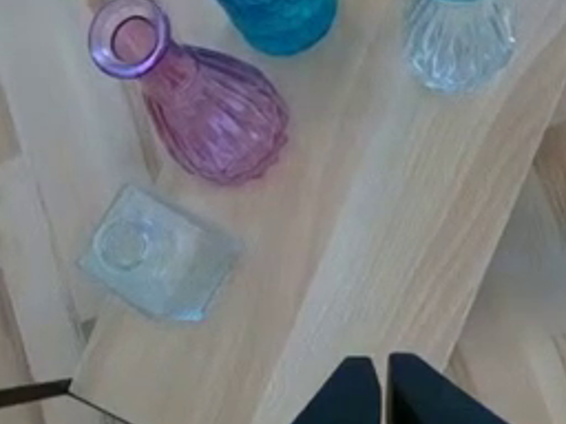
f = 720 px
the spot at pixel (529, 100) depth (from camera) (meters): 0.395
3D distance between the spot at pixel (379, 157) and the spot at pixel (476, 118) (meters): 0.058
front-most of the spot at pixel (16, 215), the spot at pixel (357, 259): spot at pixel (357, 259)
the spot at pixel (476, 118) distance from lens (meters): 0.400
depth to the spot at pixel (379, 157) (meters): 0.409
the spot at pixel (124, 202) ↔ the spot at pixel (529, 100) distance (meters): 0.224
